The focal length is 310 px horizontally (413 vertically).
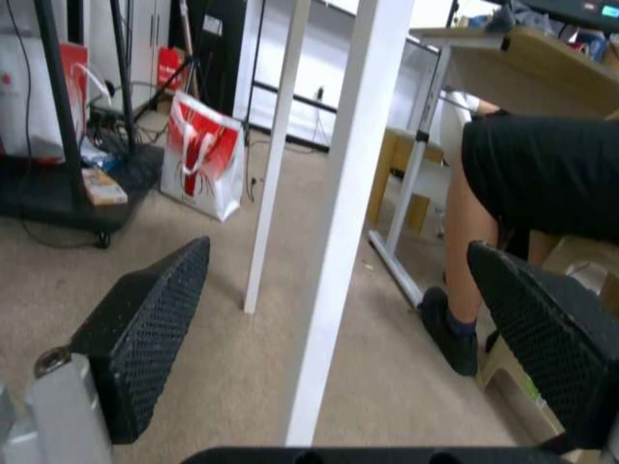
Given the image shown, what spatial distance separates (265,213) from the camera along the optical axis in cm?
80.6

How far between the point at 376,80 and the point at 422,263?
147.1 cm

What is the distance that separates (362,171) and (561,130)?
27.18 inches

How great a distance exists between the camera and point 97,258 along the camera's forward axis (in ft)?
2.939

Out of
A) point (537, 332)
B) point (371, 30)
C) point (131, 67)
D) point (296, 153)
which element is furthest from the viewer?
point (296, 153)

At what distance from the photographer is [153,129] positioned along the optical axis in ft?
6.517

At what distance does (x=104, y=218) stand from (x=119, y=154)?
1.412ft

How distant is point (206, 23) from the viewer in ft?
8.131

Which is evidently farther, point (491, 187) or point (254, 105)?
point (254, 105)

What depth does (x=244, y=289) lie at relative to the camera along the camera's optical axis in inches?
38.75

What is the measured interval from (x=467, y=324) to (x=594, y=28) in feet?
2.743

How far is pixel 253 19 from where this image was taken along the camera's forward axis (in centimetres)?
262.8

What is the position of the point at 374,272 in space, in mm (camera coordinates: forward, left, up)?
(1336, -277, -119)

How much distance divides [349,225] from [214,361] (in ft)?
1.932

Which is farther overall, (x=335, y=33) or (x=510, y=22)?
(x=335, y=33)

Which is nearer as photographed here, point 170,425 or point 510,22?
point 170,425

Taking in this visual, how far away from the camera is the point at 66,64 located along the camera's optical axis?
0.975 metres

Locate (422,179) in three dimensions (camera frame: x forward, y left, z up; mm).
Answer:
(1371, -495, 186)

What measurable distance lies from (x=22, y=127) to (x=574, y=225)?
147.8cm

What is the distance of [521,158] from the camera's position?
0.719m

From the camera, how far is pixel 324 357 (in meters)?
0.285

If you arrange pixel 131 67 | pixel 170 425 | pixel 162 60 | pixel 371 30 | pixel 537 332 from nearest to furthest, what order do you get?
1. pixel 537 332
2. pixel 371 30
3. pixel 170 425
4. pixel 131 67
5. pixel 162 60

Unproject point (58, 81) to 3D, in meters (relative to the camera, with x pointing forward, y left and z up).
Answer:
(0.829, 0.670, 0.311)
